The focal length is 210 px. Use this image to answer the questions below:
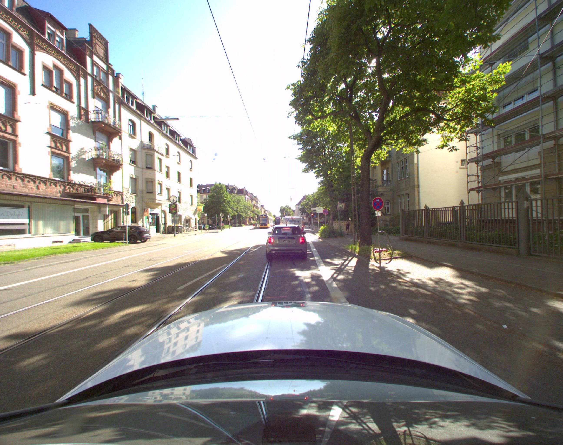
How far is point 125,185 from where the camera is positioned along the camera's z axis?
23970 mm

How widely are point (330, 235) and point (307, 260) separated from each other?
1210cm

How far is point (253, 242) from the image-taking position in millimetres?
16463

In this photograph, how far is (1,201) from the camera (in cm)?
1349

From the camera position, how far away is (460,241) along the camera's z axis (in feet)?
33.2

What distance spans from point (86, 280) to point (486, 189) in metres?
21.8

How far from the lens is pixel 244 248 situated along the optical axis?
41.8 feet

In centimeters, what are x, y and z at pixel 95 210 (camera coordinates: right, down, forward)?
(-1812, -101, 2013)

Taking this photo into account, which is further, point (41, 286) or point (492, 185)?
point (492, 185)

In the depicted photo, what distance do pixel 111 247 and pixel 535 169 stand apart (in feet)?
87.8

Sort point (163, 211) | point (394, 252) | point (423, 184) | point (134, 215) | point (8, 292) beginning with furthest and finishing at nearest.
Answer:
point (163, 211)
point (134, 215)
point (423, 184)
point (394, 252)
point (8, 292)

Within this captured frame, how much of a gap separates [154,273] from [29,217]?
15.9 m

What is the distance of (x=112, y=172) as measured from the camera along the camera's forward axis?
21913 millimetres

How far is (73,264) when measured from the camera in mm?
9238

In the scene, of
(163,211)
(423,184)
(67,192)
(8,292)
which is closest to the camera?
(8,292)

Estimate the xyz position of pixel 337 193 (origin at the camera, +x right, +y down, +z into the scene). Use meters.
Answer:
(5.95, -3.15, 24.00)

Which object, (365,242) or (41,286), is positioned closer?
(41,286)

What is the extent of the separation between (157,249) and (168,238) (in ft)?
38.8

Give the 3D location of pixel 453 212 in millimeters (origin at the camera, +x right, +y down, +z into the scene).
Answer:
(17883, -954, 22413)

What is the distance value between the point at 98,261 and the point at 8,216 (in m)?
10.0

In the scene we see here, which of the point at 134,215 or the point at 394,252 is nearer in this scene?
the point at 394,252

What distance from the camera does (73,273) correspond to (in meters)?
7.20

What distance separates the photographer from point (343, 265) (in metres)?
7.61
